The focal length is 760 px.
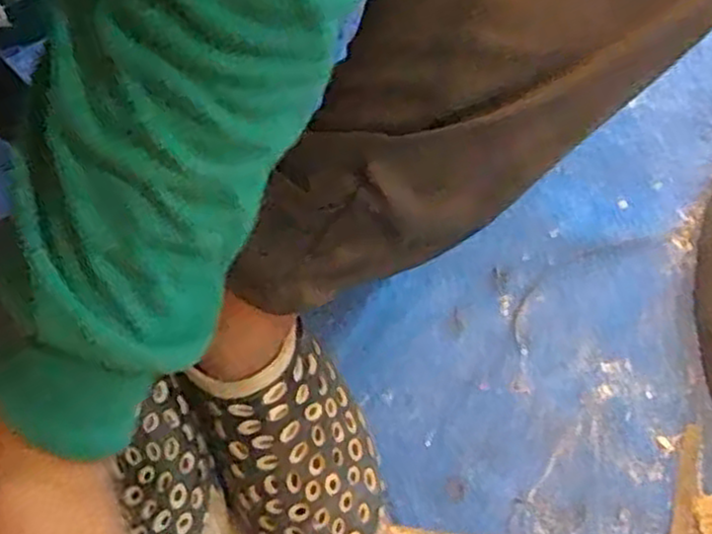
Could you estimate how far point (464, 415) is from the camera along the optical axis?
55.7 cm

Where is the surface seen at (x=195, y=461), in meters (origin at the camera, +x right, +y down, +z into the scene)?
(-0.106, 0.128, 0.491)

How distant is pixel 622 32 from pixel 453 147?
0.308ft

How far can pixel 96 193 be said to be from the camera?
27.1cm

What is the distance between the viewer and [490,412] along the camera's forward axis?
0.56 m

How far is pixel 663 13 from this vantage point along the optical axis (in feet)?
1.11

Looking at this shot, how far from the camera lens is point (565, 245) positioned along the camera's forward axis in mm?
597

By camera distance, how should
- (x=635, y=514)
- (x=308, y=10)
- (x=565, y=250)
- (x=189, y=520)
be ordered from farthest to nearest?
(x=565, y=250)
(x=635, y=514)
(x=189, y=520)
(x=308, y=10)

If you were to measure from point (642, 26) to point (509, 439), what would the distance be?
0.31 meters

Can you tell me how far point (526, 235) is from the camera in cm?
59.6

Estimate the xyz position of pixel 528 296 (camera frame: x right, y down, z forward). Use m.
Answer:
(0.132, 0.023, 0.585)

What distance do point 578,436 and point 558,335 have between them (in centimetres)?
7.6

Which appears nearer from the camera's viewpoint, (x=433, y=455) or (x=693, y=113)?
(x=433, y=455)

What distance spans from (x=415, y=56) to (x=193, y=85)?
0.14m

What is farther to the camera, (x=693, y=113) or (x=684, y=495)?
(x=693, y=113)

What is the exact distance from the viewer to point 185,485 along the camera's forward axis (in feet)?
1.57

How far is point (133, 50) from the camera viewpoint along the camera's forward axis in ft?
0.83

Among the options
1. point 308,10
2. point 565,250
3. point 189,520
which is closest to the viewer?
point 308,10

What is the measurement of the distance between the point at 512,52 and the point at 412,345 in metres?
0.27

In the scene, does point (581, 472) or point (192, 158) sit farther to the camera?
point (581, 472)

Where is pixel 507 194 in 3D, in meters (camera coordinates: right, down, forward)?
(0.084, -0.040, 0.431)

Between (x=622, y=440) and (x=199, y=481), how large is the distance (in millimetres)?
302

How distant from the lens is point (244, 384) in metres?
0.48
